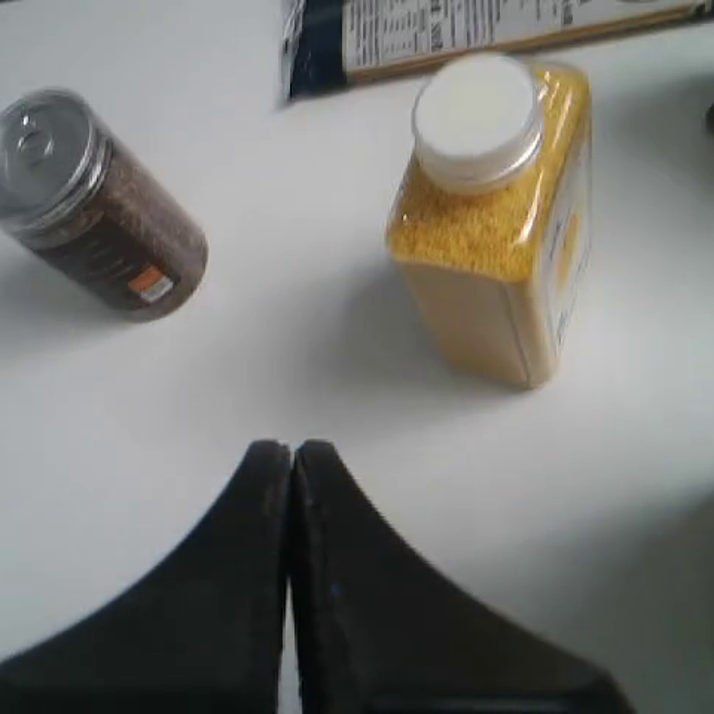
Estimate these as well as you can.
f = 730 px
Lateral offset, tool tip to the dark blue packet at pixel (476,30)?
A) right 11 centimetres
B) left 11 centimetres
A)
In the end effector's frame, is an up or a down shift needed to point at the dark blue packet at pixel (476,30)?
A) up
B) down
A)
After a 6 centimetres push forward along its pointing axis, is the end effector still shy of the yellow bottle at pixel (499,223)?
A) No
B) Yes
B)
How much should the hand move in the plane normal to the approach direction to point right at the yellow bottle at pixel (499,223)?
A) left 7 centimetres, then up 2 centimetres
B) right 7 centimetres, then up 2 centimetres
B)
